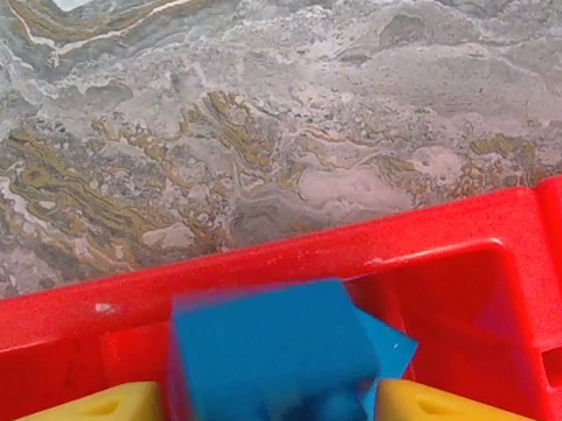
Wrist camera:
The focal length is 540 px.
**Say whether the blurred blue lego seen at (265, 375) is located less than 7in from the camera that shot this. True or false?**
true

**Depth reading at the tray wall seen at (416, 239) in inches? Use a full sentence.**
The distance between the lens and the tray wall seen at (416, 239) is 4.0in.

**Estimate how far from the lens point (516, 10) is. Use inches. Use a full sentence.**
The depth of point (516, 10) is 7.5in.

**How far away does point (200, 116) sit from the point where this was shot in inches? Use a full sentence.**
Relative to the camera, point (200, 116) sits at a depth of 7.0in.

